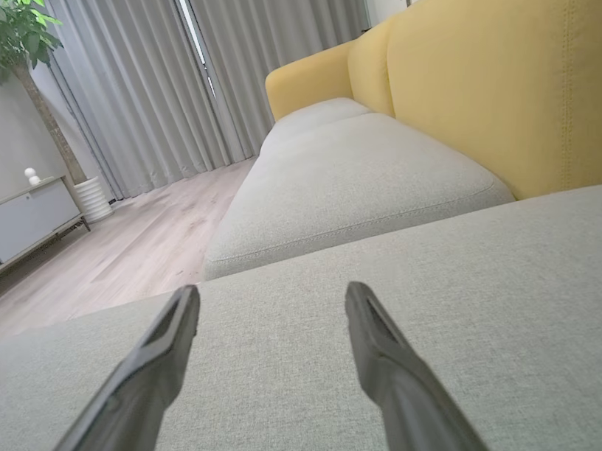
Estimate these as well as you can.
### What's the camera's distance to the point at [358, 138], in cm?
108.5 centimeters

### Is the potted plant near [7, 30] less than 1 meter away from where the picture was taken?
no

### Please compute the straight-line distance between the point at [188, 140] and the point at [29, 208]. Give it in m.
1.740 meters

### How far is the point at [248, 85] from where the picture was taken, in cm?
358.8 centimeters

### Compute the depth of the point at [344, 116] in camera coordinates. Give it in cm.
171.5 centimeters

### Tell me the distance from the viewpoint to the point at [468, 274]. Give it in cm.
32.4 centimeters

